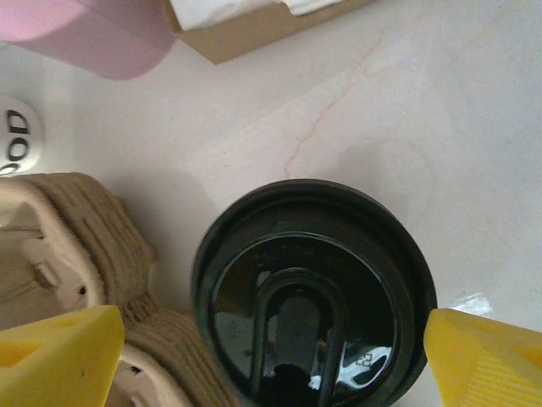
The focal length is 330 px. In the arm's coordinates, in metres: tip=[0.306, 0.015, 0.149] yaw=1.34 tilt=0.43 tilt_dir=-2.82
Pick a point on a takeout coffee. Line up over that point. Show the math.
Takeout coffee: pixel (313, 292)
Where the gripper would land: (283, 305)
Offset right in the picture ≈ 0.009 m
Offset up in the picture ≈ 0.005 m
Picture right, in the arm's axes = (cos(yaw), sin(yaw)) = (cos(1.34), sin(1.34)) = (0.229, 0.973)
Picture up, in the arm's axes = (-sin(yaw), cos(yaw)) = (-0.973, 0.229)
Move = offset right × picture right + offset up × picture up = 0.009 × (0.229, 0.973) + 0.005 × (-0.973, 0.229) = (-0.003, 0.010) m
Goal = tip + move = (0.306, 0.015) + (-0.003, 0.010) = (0.303, 0.025) m
Length of the move = √((-0.003)² + 0.010²) = 0.010 m
Lined up already (within 0.02 m)? 0.010 < 0.02, so yes
